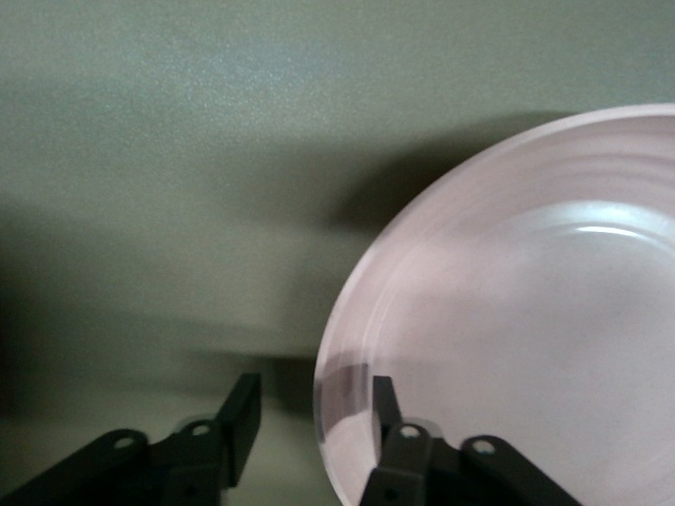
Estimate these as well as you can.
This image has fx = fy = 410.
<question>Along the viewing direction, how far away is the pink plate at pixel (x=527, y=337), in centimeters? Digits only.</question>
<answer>15.8</answer>
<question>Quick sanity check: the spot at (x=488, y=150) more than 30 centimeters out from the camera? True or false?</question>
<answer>False.</answer>
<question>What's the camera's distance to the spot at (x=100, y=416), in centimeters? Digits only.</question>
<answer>17.5</answer>
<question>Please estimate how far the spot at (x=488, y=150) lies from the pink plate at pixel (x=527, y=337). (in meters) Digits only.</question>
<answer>0.078</answer>
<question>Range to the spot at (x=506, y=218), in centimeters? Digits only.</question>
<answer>14.5</answer>
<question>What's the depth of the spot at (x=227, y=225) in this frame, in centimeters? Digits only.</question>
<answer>15.0</answer>
